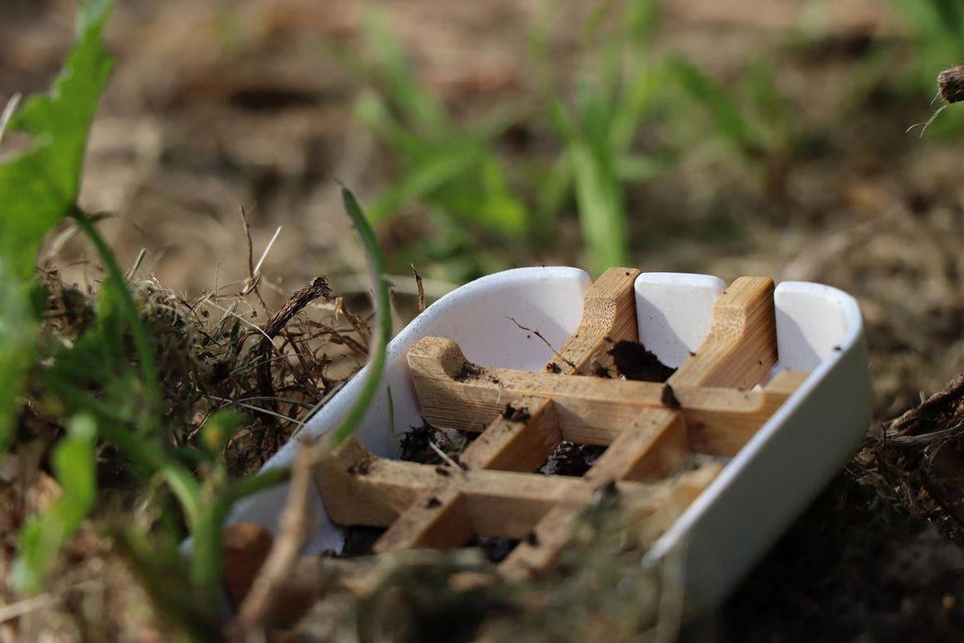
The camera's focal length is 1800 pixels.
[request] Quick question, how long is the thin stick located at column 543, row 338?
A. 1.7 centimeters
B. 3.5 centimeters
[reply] A.
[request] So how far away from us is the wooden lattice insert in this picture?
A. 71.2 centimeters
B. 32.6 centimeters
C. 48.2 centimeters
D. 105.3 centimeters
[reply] B.
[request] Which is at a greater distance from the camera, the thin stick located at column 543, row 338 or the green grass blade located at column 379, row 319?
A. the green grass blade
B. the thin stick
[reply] B.
